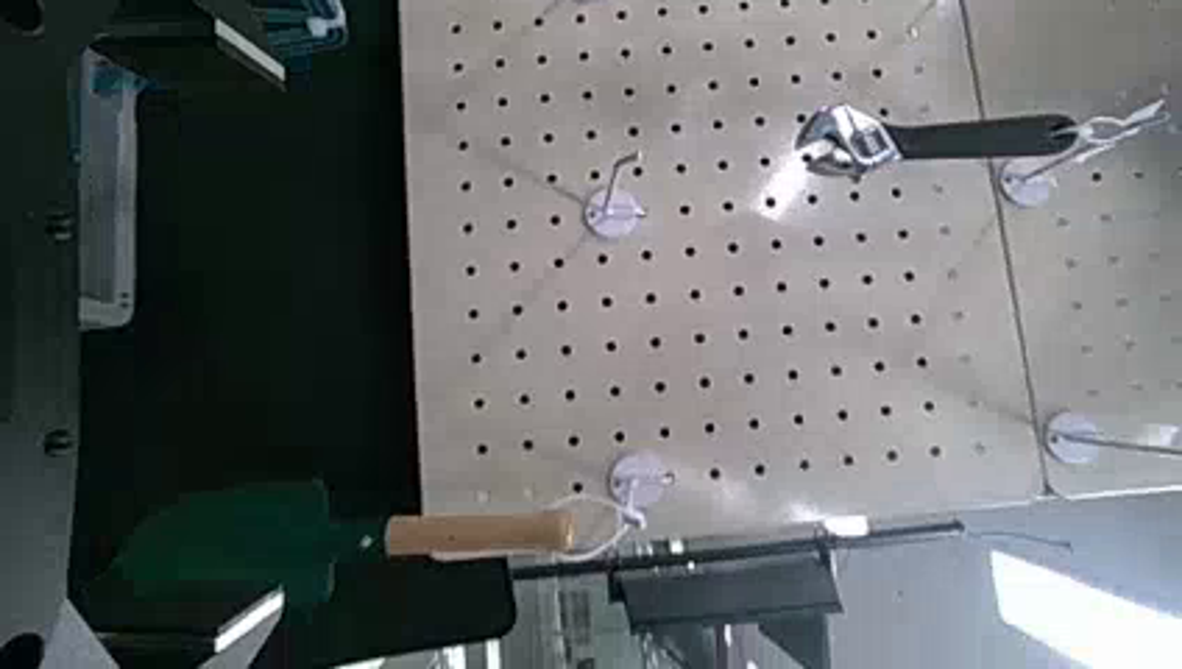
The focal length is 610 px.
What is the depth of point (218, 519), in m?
0.288
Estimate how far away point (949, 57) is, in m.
0.419
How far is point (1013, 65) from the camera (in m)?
0.418
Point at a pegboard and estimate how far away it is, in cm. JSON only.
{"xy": [773, 341], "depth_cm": 39.2}
